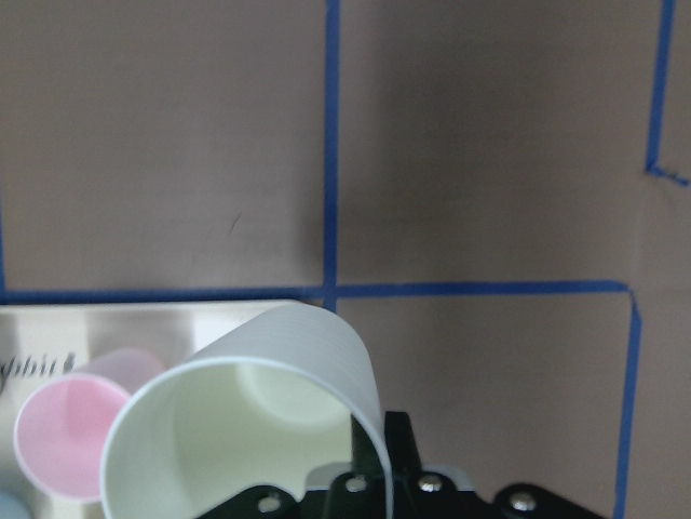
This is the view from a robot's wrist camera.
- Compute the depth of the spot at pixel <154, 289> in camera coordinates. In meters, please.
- About 0.368 m.
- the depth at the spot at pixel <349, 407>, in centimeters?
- About 12.9 cm.
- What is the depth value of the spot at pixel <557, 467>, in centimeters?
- About 40.5 cm.
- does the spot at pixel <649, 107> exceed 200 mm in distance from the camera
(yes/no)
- Yes.
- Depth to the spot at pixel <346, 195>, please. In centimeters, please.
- About 36.6 cm.
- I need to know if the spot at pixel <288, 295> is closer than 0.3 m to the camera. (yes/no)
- No.
